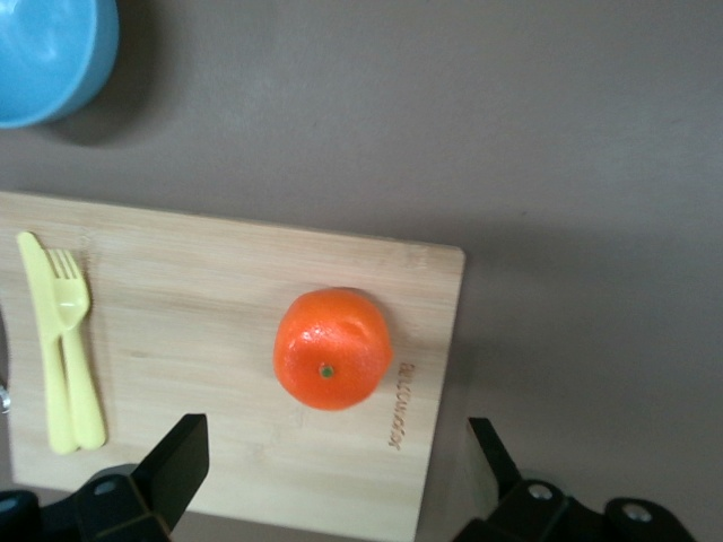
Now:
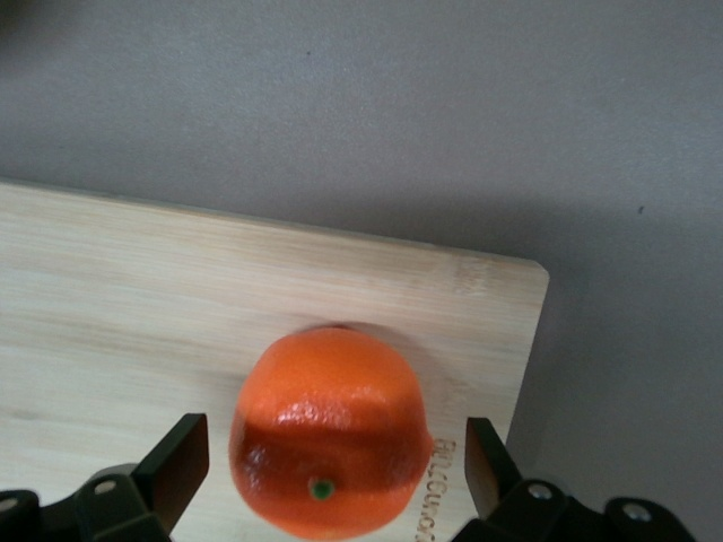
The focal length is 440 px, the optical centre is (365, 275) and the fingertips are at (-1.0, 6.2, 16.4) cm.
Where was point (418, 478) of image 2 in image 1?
[383, 370]
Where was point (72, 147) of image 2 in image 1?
[171, 184]
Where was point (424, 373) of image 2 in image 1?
[390, 318]
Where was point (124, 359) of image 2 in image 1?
[203, 315]
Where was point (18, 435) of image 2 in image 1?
[134, 368]
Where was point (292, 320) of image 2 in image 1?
[308, 287]
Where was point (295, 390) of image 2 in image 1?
[311, 319]
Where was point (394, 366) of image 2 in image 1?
[369, 308]
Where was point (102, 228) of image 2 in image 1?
[191, 233]
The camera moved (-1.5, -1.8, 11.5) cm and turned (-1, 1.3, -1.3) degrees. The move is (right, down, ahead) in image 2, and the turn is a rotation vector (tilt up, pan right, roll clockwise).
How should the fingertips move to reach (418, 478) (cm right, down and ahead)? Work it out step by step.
In image 1: (383, 370)
Lens distortion: small
Without the rotation = (383, 370) rotated by (1, -1.3, 1.3) degrees = (371, 362)
Parallax in y = 362 - 478 = -116 px
Pixels from centre = 362 - 275 = 87 px
Depth = (focal length · move down - pixels from centre · move ahead) / parallax = (440 · (-1.8) - 87 · 11.5) / (-116) = (-792 - 1000.5) / (-116) = -1792.5 / (-116) = 15.5 cm
Right of the camera = (x - centre x) · depth / focal length = (418 - 365) · 15.5 / 440 = 1.9 cm
Down from the camera = (y - centre y) · depth / focal length = (478 - 275) · 15.5 / 440 = 7.2 cm
From the fingertips = (right, down, depth) - fingertips = (1.9, 7.2, 15.5) - (-1.0, 6.2, 16.4) = (2.9, 1.0, -0.9) cm
Is that point where the fingertips would close? maybe
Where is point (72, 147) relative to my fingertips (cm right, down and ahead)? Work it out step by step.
In image 1: (171, 184)
Lens distortion: small
Without the rotation = (171, 184) rotated by (1, -1.3, 1.3) degrees = (160, 170)
Parallax in x = 160 - 72 = 88 px
Pixels from centre = 160 - 365 = -205 px
Depth = (focal length · move right - pixels from centre · move ahead) / parallax = (440 · (-1.5) - (-205) · 11.5) / 88 = (-660 - (-2357.5)) / 88 = 1697.5 / 88 = 19.3 cm
Right of the camera ≈ -13.0 cm
Down from the camera ≈ -5.7 cm
From the fingertips = (right, down, depth) - fingertips = (-13.0, -5.7, 19.3) - (-1.0, 6.2, 16.4) = (-12.0, -11.9, 2.9) cm
Is that point where the fingertips would close? no
